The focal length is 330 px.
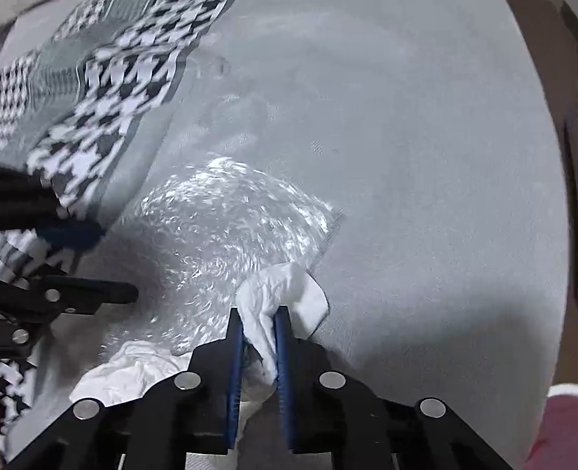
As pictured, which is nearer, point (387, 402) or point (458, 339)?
point (387, 402)

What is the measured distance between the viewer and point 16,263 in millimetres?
183

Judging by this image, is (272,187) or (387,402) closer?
(387,402)

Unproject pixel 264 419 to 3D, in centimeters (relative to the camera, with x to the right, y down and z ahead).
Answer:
(-0.8, 7.1, 11.1)

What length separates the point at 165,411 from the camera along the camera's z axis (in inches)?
2.47

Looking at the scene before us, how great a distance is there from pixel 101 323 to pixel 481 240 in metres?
0.19

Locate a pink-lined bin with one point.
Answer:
(575, 442)

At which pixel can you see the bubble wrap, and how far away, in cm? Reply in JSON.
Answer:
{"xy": [231, 215], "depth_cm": 16.0}

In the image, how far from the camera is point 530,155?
0.11 metres

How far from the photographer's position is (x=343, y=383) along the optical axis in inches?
3.05

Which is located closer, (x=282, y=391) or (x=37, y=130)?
(x=282, y=391)

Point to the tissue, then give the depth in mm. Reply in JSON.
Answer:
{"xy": [283, 294], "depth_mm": 125}

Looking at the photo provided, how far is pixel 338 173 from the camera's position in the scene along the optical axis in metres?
0.15

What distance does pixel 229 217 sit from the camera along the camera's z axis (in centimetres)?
15.9

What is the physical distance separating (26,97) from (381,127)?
0.41m

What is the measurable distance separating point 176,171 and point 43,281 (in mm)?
99

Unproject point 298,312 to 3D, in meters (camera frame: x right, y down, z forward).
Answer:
(0.004, 0.030, 0.122)

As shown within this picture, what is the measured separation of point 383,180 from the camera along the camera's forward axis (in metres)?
0.14

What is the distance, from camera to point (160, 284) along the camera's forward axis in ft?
0.52

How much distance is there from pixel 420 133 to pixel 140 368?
0.17 meters
